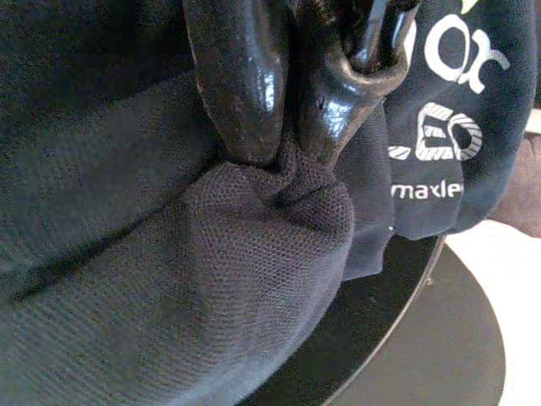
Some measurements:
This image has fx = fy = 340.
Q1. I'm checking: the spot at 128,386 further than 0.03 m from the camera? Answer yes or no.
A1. Yes.

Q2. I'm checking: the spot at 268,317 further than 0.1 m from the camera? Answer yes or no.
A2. No.

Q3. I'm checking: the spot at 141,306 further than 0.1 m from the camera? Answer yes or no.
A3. No.

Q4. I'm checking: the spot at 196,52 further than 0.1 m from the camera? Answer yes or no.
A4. No.

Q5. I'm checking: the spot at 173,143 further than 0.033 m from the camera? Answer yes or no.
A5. Yes.

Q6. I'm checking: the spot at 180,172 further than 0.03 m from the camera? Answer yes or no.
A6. Yes.

